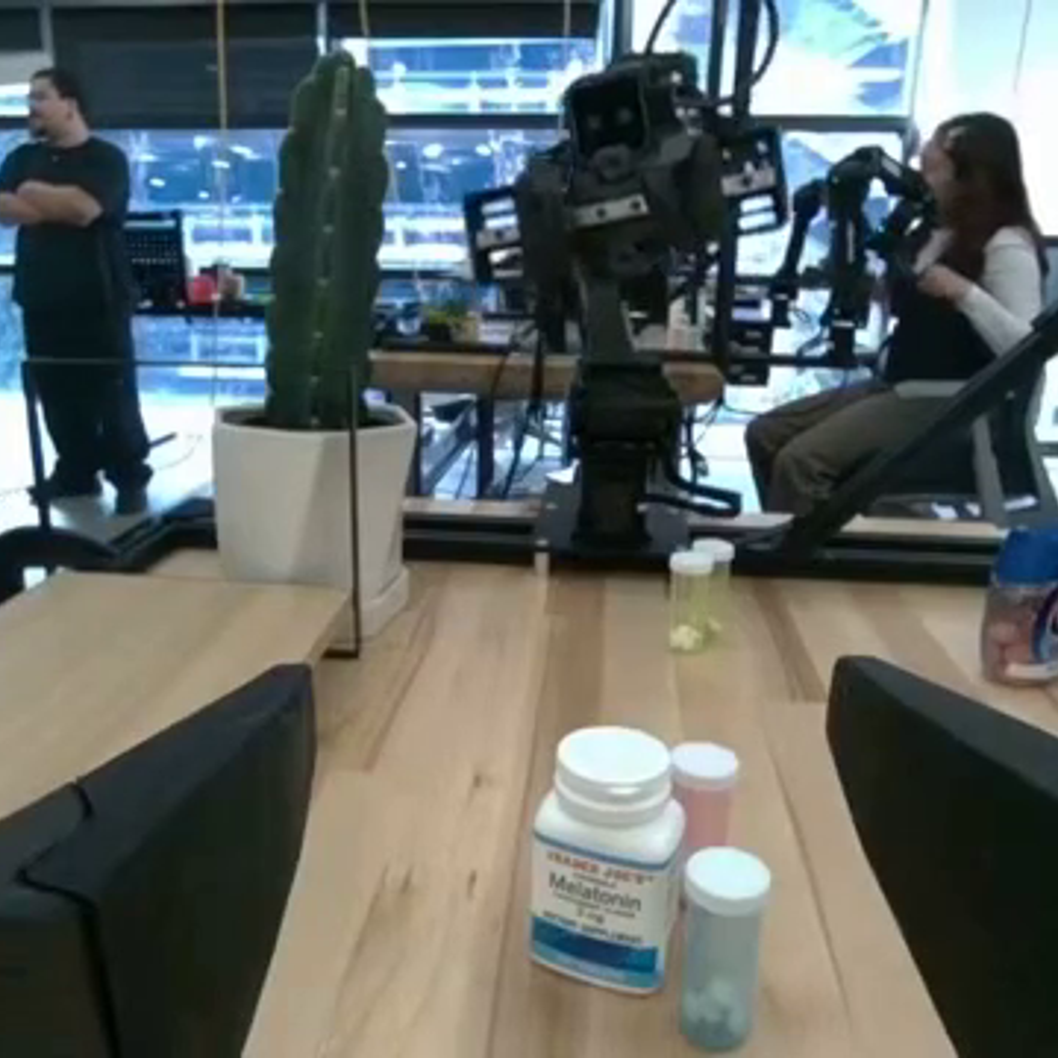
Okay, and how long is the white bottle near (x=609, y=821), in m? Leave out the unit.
0.090

